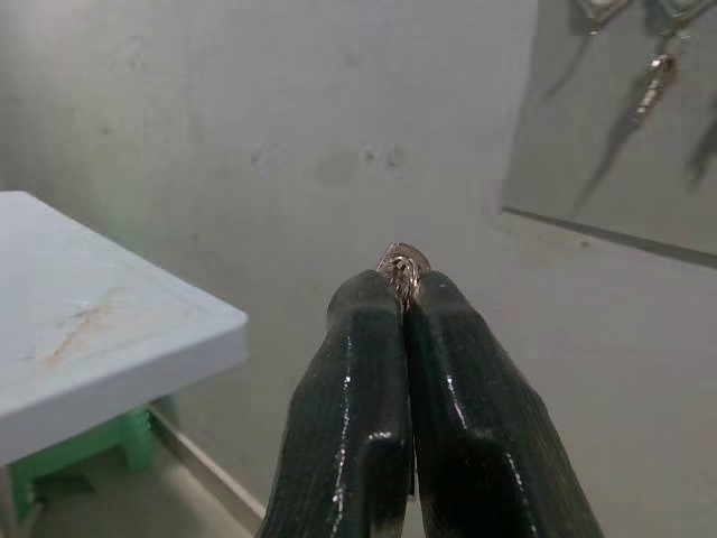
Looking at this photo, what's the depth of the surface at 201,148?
85.7 cm.
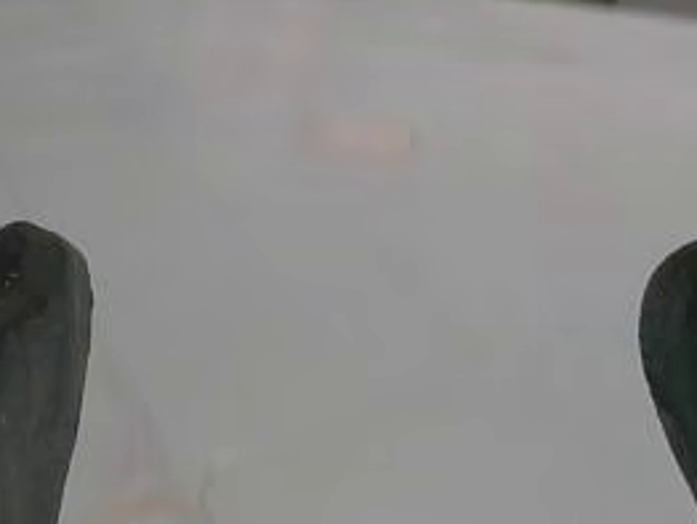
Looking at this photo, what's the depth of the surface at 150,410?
28.9 cm.
